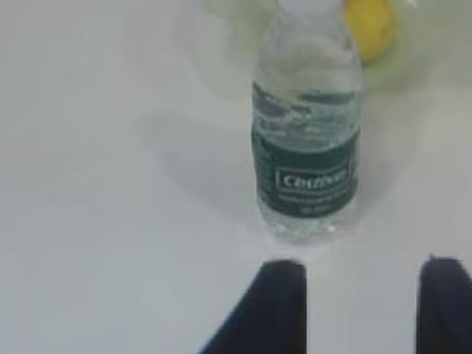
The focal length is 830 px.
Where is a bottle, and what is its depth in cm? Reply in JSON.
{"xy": [307, 75], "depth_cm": 40.6}
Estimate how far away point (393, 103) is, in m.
0.589
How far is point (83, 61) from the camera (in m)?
0.618
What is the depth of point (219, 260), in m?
0.481
